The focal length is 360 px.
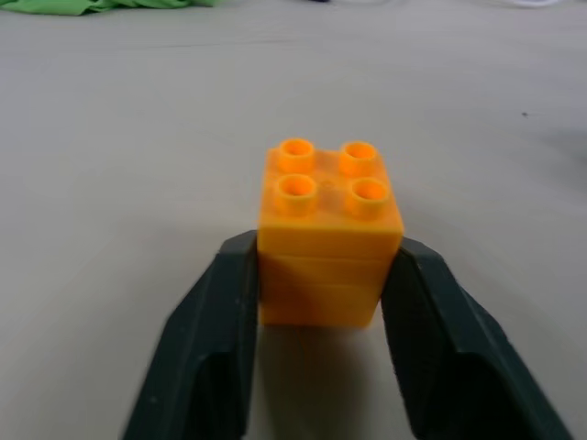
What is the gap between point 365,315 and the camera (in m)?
0.092

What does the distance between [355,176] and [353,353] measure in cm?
4.3

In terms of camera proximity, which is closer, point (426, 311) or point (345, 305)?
point (426, 311)

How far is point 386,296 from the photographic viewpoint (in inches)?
3.57

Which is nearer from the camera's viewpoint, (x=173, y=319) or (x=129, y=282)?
(x=173, y=319)

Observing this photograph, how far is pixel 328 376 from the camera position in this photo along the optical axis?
83 mm

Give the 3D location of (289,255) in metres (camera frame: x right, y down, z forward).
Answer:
(-0.001, 0.008, 0.082)

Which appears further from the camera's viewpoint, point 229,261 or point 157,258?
point 157,258

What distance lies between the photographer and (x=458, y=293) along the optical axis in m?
0.068

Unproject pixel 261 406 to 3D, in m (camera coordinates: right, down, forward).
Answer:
(-0.007, 0.041, 0.079)

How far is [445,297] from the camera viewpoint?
67mm

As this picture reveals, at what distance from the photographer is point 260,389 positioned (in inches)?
3.19

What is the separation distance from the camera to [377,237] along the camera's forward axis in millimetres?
78

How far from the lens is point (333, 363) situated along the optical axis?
8.4 centimetres

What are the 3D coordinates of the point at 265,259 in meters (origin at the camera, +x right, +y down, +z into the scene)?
(-0.006, 0.009, 0.084)

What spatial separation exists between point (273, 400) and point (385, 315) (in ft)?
0.111

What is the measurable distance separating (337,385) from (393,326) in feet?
0.062

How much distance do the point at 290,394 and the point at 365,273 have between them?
0.106ft

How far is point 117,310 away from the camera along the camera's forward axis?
0.093 m

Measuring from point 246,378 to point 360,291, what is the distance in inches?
1.36
